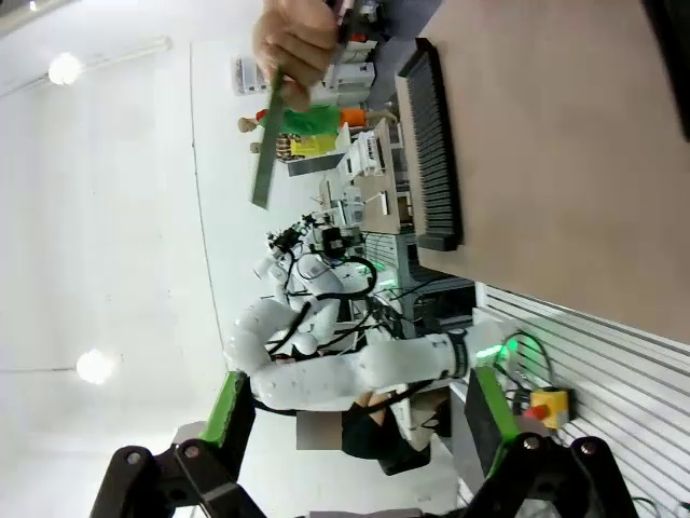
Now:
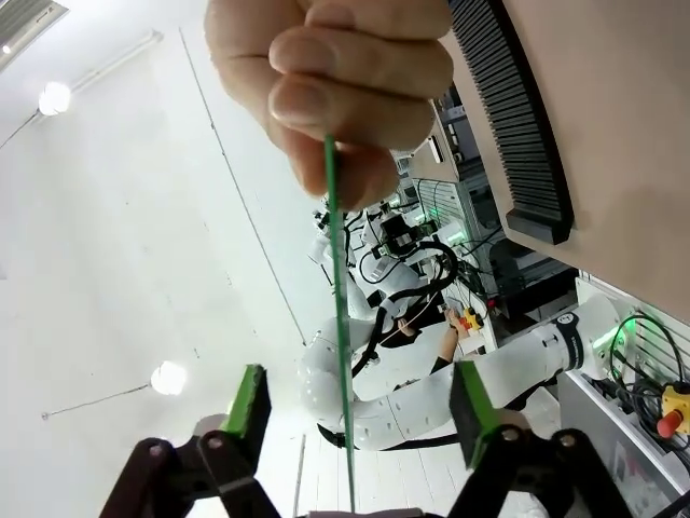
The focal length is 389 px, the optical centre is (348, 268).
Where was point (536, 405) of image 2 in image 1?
[440, 469]
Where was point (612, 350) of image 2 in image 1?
[495, 364]
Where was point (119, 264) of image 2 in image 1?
[70, 250]
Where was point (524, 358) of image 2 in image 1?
[415, 353]
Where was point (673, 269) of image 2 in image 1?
[522, 257]
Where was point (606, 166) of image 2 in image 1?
[486, 190]
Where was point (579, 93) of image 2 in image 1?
[476, 138]
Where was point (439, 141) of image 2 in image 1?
[389, 197]
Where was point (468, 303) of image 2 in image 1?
hidden
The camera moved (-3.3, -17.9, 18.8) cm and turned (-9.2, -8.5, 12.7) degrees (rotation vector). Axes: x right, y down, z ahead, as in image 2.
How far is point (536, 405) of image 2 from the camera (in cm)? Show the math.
In image 1: (440, 469)
Lens distortion: too large to triangulate
Depth by eye ≈ 315.0 cm
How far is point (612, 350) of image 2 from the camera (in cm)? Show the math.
In image 1: (495, 364)
Lens distortion: too large to triangulate
Depth by eye ≈ 68.4 cm
